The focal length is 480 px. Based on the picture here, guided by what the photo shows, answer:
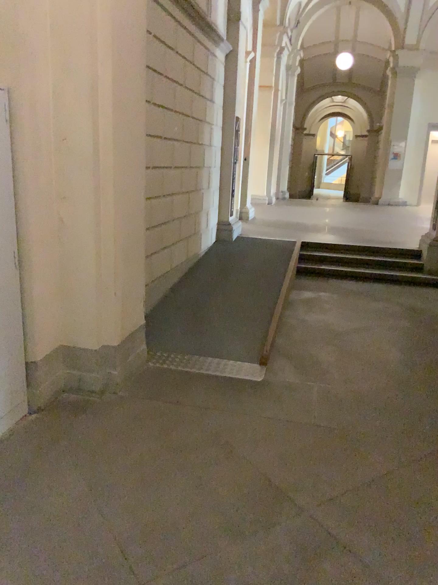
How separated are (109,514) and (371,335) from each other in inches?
128

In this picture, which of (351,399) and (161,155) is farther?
(161,155)

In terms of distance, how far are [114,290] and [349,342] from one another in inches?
91.0

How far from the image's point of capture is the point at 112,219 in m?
3.13

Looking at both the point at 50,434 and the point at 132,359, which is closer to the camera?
the point at 50,434

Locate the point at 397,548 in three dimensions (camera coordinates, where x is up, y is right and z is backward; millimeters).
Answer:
(-1131, 772, -2094)

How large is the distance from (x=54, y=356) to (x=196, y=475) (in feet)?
4.06

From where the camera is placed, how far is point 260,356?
3980 millimetres

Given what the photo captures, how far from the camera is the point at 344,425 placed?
10.0ft

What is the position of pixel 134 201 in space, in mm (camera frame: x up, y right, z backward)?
(566, -557, -3236)

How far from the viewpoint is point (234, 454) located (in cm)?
269

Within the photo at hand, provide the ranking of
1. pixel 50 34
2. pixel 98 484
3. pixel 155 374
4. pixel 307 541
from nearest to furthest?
pixel 307 541 < pixel 98 484 < pixel 50 34 < pixel 155 374

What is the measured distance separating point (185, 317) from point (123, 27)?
8.40ft

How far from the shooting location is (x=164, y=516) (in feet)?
7.23

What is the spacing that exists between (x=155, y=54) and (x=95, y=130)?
192 cm

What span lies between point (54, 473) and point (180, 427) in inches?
30.8

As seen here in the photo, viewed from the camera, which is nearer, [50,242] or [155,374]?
[50,242]

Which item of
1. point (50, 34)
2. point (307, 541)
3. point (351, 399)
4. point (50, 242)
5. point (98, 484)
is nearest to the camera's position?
point (307, 541)

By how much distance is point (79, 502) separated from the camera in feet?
7.39

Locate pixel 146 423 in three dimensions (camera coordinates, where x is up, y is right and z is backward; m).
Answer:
(-0.84, -0.44, -2.97)

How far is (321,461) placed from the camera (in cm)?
266

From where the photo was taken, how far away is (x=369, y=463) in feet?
8.75

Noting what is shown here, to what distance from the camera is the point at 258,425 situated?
3.01 meters
